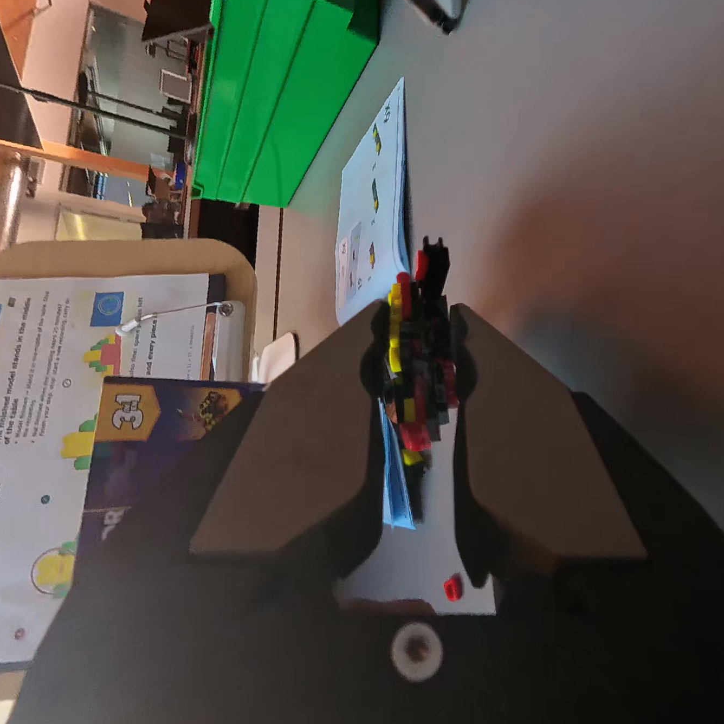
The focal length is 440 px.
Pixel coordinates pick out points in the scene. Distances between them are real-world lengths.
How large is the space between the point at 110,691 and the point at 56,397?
0.386 meters

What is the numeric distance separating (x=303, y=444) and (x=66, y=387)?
0.370 metres

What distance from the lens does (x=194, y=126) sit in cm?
217.4

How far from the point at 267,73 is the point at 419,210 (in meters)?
0.193

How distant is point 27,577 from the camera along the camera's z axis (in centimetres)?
35.0

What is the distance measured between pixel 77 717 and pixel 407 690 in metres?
0.036

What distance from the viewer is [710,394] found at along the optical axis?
0.302ft

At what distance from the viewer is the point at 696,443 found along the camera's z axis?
3.72 inches

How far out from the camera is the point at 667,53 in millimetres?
106

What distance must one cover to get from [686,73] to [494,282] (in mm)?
86

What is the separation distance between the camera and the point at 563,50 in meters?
0.141

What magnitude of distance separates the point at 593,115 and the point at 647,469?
4.56 inches

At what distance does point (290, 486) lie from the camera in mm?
77

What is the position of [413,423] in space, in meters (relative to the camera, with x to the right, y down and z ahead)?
(0.016, 0.018, 0.128)

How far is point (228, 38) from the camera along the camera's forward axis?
0.981ft

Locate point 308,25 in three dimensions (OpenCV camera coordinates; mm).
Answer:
(-32, -223, 289)

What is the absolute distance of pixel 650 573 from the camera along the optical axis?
57 mm

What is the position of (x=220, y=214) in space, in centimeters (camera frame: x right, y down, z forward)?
(-54.5, -59.9, 183.6)
